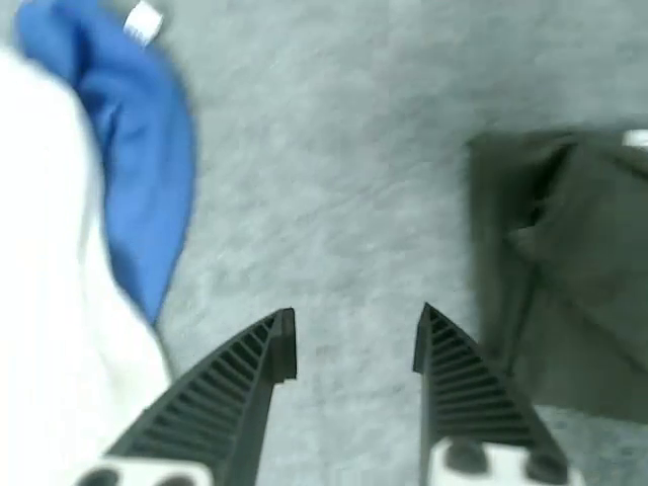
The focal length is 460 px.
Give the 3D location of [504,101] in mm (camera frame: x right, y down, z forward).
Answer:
(94, -73, 236)

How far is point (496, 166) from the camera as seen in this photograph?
0.752ft

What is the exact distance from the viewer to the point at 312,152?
0.248 meters

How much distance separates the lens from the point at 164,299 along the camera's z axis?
26.3 cm

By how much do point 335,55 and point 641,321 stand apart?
0.685 ft

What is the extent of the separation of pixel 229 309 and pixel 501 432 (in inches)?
7.68

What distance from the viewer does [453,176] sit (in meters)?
0.241

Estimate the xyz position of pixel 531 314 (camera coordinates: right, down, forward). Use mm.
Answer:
(108, 36, 238)

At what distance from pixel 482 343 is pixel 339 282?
0.270ft

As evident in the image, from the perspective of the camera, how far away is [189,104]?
25.5 cm

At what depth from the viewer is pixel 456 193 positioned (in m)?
0.242

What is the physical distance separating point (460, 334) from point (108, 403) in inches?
8.29

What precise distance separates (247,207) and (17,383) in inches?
5.79

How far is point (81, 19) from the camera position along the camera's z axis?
0.240 m

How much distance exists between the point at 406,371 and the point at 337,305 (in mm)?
52

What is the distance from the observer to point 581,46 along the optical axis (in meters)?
0.230

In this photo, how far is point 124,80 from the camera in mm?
245

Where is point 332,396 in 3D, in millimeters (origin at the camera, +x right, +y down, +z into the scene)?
(6, 85, 255)
